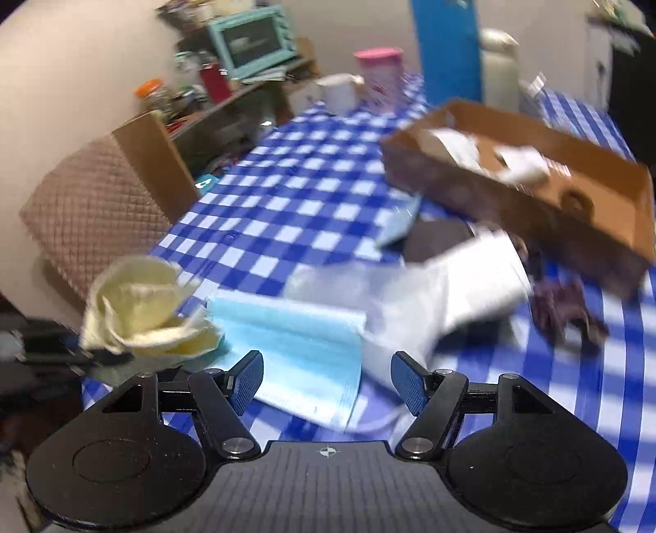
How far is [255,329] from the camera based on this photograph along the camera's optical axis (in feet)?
0.870

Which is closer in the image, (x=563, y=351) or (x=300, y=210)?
(x=563, y=351)

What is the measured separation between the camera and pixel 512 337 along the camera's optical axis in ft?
0.730

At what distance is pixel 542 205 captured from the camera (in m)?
0.226

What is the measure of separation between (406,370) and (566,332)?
20.6 centimetres

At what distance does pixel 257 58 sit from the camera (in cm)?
102.1

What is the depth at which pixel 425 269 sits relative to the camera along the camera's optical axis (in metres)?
0.233

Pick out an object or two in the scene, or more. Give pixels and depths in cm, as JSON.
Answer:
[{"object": "teal toaster oven", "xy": [256, 39], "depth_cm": 98.6}]

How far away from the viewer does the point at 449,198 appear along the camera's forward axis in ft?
1.055

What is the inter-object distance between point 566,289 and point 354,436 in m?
0.225

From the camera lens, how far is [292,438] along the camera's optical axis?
21.6 centimetres

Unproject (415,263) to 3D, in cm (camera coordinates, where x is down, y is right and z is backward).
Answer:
(-1.8, 7.9, -26.9)

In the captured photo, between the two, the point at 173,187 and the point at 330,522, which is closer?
the point at 330,522

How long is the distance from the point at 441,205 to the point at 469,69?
12.59 inches

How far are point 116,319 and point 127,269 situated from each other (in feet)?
0.151

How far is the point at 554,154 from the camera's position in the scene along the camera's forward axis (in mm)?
336

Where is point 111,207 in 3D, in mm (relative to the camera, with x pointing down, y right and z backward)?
(-251, -714, -809)
